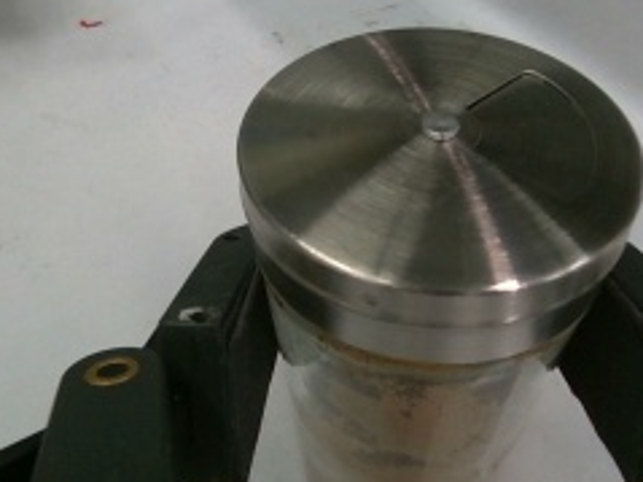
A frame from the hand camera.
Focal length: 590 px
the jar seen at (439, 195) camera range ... 2 inches
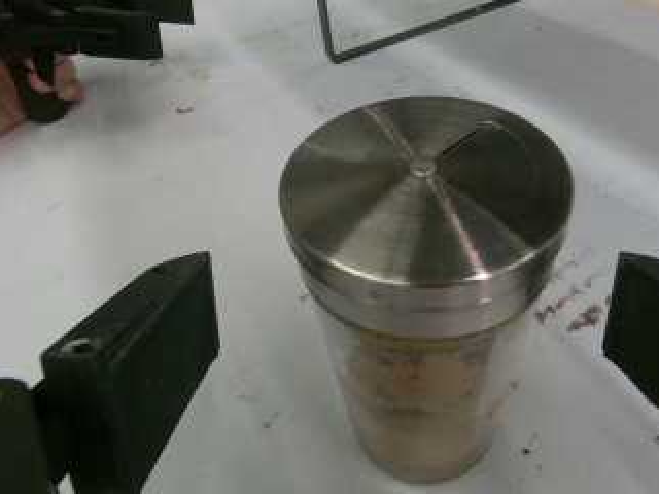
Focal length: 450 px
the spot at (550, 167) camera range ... 3 inches
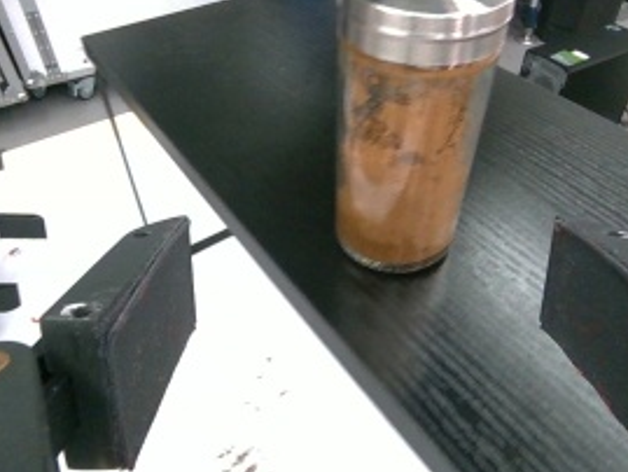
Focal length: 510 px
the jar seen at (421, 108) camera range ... 6 inches
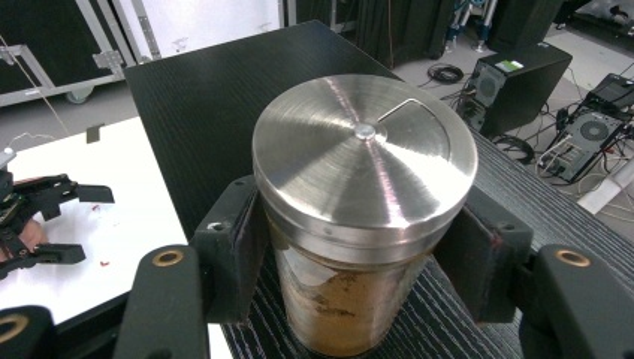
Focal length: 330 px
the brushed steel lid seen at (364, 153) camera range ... 2 inches
